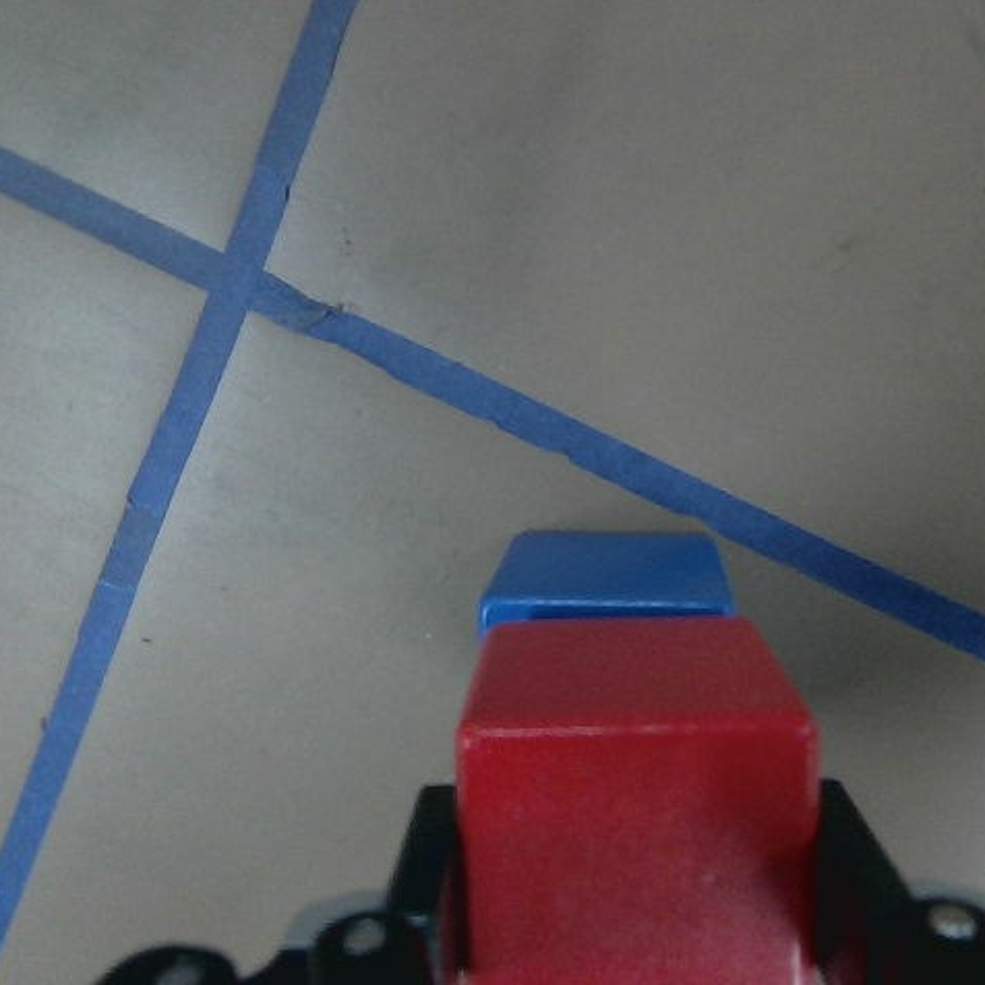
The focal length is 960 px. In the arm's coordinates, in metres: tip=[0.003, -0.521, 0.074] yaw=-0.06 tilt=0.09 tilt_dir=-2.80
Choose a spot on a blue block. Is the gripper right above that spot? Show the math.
Blue block: pixel (555, 576)
Spot straight below the gripper: (627, 834)
Gap right in the picture ≈ -0.014 m
Gap up in the picture ≈ 0.034 m
Picture right, in the arm's axes = (cos(yaw), sin(yaw)) = (cos(-0.06), sin(-0.06)) = (0.998, -0.060)
Picture up, in the arm's axes = (-sin(yaw), cos(yaw)) = (0.060, 0.998)
Move = gap right × picture right + gap up × picture up = -0.014 × (0.998, -0.060) + 0.034 × (0.060, 0.998) = (-0.012, 0.035) m
New position = tip + move = (0.003, -0.521) + (-0.012, 0.035) = (-0.009, -0.486) m
Distance to move = √((-0.012)² + 0.035²) = 0.037 m
Lined up (within 0.02 m)? 0.037 ≥ 0.02, so no
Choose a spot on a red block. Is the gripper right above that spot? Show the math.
Red block: pixel (638, 756)
Spot straight below the gripper: (627, 834)
Gap right in the picture ≈ 0.003 m
Gap up in the picture ≈ 0.023 m
Picture right, in the arm's axes = (cos(yaw), sin(yaw)) = (cos(-0.06), sin(-0.06)) = (0.998, -0.060)
Picture up, in the arm's axes = (-sin(yaw), cos(yaw)) = (0.060, 0.998)
Move = gap right × picture right + gap up × picture up = 0.003 × (0.998, -0.060) + 0.023 × (0.060, 0.998) = (0.004, 0.023) m
New position = tip + move = (0.003, -0.521) + (0.004, 0.023) = (0.007, -0.498) m
Distance to move = √(0.004² + 0.023²) = 0.023 m
Lined up (within 0.02 m)? 0.023 ≥ 0.02, so no
